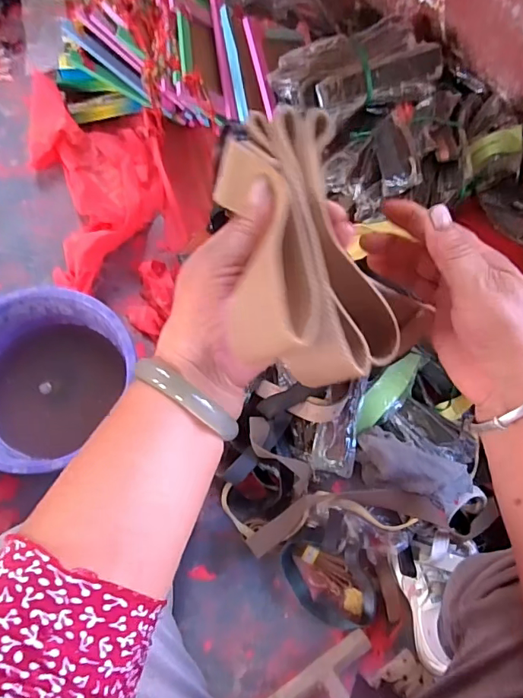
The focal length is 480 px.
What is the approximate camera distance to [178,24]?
0.908 meters

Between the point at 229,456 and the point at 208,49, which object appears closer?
the point at 229,456

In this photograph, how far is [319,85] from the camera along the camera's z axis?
888 millimetres

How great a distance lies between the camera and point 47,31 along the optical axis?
3.895ft

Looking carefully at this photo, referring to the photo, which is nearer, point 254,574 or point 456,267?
point 456,267

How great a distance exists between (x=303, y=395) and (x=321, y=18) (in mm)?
799

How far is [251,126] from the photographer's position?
29.7cm

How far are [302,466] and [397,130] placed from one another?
604mm

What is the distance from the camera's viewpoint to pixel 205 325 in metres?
0.282

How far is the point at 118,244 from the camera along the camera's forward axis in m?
0.941

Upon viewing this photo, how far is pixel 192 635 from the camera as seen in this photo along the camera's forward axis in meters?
0.700

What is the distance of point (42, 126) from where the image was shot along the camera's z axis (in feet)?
3.408

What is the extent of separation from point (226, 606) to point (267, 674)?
11.9 cm

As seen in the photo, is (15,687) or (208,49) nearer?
(15,687)

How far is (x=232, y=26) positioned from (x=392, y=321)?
0.837 meters

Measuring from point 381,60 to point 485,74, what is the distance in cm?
22.8

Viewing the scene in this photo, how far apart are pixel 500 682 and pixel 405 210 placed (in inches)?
13.62

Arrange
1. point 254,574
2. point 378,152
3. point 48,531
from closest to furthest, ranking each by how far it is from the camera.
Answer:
1. point 48,531
2. point 254,574
3. point 378,152

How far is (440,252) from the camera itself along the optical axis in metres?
0.281

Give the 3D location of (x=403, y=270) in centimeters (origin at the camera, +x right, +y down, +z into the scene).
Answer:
(10.2, -5.3, 34.7)

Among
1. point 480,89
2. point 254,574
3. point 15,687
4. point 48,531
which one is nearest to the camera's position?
point 15,687

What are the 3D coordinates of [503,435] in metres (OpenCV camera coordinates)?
(0.147, 0.053, 0.276)

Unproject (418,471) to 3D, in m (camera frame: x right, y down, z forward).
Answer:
(0.207, 0.163, 0.601)
